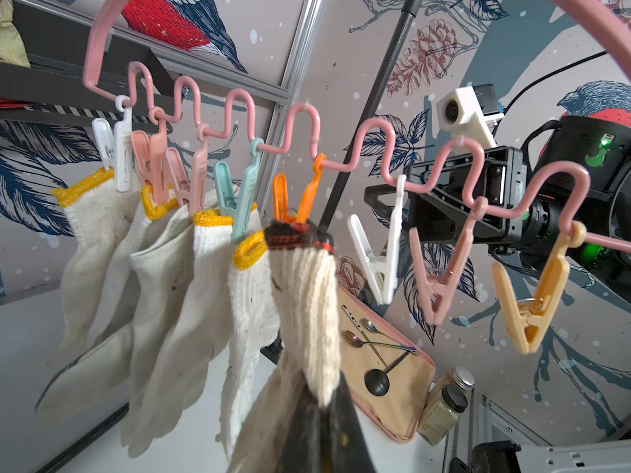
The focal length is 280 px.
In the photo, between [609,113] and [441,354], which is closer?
[609,113]

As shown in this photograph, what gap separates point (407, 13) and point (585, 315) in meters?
0.64

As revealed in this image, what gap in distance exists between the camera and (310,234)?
8.4cm

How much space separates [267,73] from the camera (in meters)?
0.72

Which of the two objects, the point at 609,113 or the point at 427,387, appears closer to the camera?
the point at 609,113

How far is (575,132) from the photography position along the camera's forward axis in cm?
23.8

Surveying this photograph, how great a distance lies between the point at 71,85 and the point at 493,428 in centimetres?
91.7

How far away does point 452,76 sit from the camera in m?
0.58

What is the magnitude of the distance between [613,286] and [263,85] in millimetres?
698

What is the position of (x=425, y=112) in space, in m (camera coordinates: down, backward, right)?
(-0.268, -0.622, 0.253)

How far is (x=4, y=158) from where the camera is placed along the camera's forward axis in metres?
0.42

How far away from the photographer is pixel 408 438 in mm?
514

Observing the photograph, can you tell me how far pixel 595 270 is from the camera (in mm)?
244

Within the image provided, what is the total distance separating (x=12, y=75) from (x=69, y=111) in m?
0.08

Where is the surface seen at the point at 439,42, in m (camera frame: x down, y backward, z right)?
(-0.392, -0.578, 0.267)

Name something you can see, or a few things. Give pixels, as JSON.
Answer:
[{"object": "gloves", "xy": [200, 284]}, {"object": "hanger", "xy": [305, 107]}]

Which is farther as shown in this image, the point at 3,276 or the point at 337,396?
the point at 3,276

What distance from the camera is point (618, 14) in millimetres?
443
